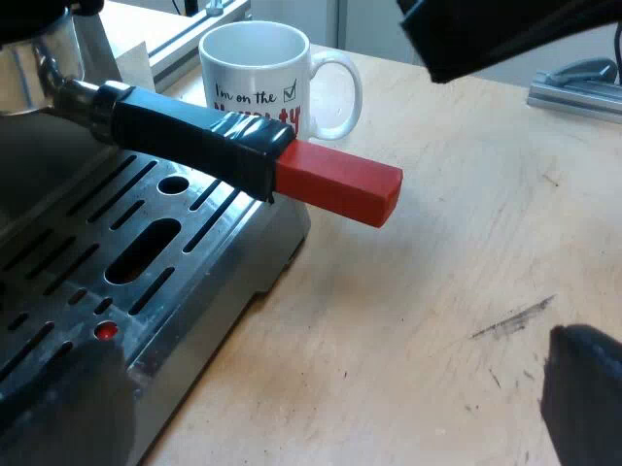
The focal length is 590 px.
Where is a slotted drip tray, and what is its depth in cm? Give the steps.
Position in the image: (123, 256)
Edge pixels: (39, 217), (213, 349)
Span in the image = sqrt((213 - 39)^2 + (349 - 217)^2) = 218 px
Real span: about 12.9 cm
Distance from the camera = focal length * real span / span in the image = 590 * 12.9 / 218 = 34.9 cm
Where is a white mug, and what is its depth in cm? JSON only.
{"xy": [259, 67], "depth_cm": 40.9}
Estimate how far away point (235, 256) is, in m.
0.328
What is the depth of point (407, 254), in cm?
41.0
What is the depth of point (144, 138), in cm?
24.1
